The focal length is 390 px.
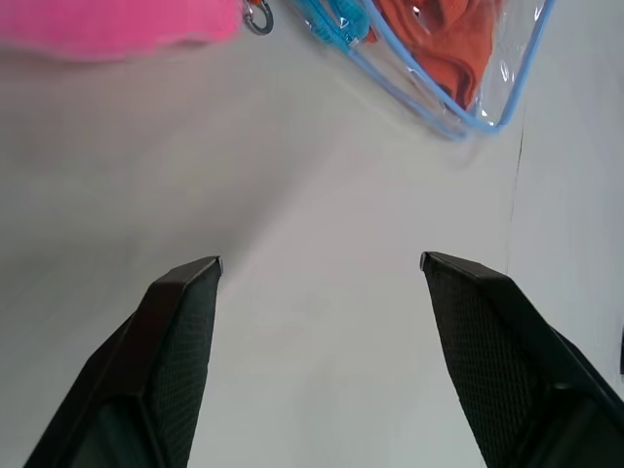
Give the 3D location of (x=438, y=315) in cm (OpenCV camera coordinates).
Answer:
(3.3, 2.1, 9.6)

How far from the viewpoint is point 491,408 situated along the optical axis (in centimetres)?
6.9

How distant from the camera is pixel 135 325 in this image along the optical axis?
0.064m

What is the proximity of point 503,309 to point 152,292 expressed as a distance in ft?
0.207

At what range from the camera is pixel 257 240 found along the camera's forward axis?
0.163 metres

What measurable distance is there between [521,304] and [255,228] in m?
0.114

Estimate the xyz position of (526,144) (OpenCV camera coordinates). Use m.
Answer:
(0.200, -0.081, 0.347)

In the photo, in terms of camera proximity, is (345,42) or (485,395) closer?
(485,395)

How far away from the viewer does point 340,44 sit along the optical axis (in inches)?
6.60

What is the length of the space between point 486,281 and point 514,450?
29 millimetres

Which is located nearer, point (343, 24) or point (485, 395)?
point (485, 395)

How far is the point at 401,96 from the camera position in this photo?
0.232 m

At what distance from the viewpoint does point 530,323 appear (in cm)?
6.4

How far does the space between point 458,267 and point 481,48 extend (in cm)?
20.5

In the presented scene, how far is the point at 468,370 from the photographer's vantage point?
3.05 inches

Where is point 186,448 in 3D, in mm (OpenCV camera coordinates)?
(-23, 41, 72)

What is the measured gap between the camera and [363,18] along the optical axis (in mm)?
163

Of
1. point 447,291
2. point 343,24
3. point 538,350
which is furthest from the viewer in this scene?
point 343,24

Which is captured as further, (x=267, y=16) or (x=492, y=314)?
(x=267, y=16)

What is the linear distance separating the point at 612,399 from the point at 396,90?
0.671 ft

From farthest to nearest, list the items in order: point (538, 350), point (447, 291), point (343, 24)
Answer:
point (343, 24) > point (447, 291) > point (538, 350)

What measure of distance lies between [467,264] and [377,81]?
0.163 m

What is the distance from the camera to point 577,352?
6.1 centimetres
